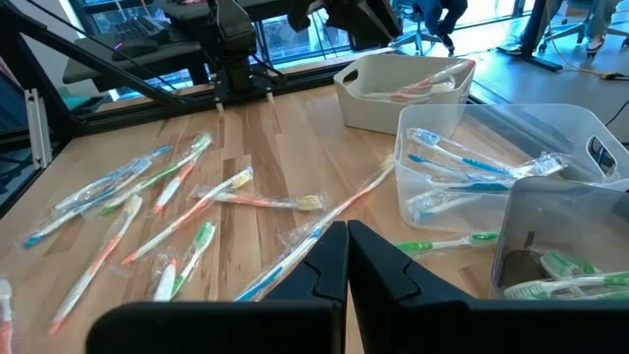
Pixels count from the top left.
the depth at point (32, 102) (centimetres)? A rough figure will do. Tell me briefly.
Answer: Point (32, 102) lies at roughly 57 centimetres from the camera.
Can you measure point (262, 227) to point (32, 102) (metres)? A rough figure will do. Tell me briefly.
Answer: The distance of point (262, 227) from point (32, 102) is about 0.54 metres.
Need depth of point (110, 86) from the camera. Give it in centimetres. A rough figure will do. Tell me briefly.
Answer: Point (110, 86) lies at roughly 78 centimetres from the camera.
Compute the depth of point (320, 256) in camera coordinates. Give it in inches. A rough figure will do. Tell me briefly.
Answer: Point (320, 256) lies at roughly 3 inches from the camera.
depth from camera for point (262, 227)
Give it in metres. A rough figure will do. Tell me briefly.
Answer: Relative to the camera, point (262, 227) sits at a depth of 0.37 metres.
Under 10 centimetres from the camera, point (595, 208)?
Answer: No.
